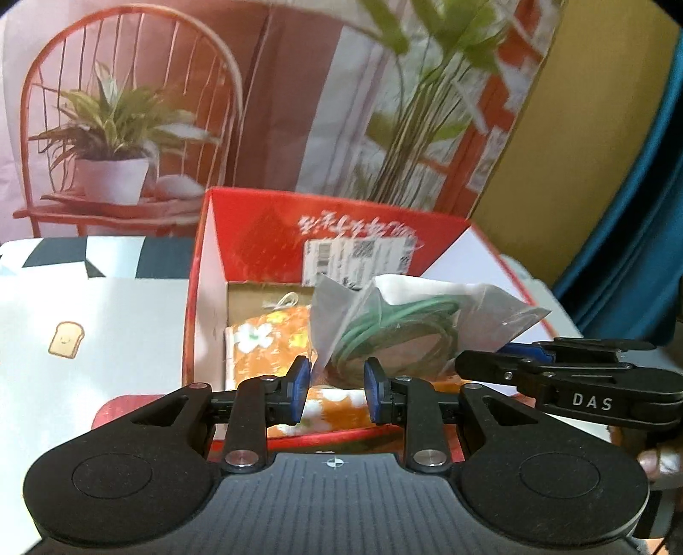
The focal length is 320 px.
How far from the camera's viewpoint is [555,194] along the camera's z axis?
56.0 cm

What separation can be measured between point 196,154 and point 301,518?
0.517 metres

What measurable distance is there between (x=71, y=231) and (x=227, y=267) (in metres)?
0.413

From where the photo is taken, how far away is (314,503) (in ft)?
0.156

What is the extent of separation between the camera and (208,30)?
0.995 ft

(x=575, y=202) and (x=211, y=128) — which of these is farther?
(x=575, y=202)

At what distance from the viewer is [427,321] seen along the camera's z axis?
0.158m

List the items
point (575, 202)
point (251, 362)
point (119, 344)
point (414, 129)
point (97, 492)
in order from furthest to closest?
point (575, 202) > point (414, 129) > point (119, 344) > point (251, 362) > point (97, 492)

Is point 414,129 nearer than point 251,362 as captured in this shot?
No

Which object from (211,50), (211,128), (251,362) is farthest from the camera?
(211,128)

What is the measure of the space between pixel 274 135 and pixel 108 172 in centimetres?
28.7

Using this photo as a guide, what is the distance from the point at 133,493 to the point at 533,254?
2.660 feet

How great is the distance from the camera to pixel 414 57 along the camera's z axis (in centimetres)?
39.9

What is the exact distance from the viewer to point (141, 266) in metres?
0.344

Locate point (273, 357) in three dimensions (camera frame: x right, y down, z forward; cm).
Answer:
(-5.0, 5.5, 24.6)

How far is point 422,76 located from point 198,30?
0.353 meters

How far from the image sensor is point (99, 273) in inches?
12.40

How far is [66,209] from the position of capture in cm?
41.3

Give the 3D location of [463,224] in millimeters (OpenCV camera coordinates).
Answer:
(156, -78, 364)

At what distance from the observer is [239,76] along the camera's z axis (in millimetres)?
370

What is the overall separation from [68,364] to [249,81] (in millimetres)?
428

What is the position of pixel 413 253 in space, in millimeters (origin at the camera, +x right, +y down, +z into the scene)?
(92, -41, 374)

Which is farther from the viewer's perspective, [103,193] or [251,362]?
[103,193]
